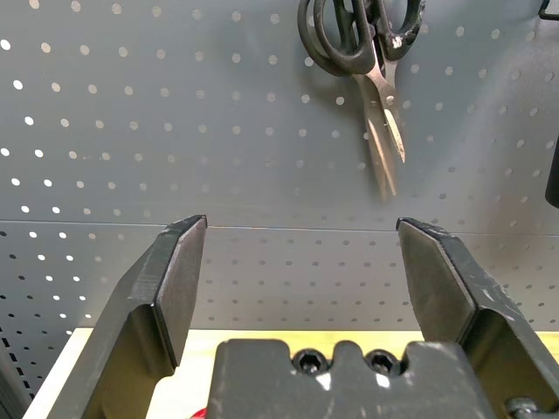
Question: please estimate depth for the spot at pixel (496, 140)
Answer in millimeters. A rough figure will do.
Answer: 258 mm

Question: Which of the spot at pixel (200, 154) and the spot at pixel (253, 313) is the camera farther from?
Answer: the spot at pixel (253, 313)

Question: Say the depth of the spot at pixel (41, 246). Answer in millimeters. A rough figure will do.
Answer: 287 mm

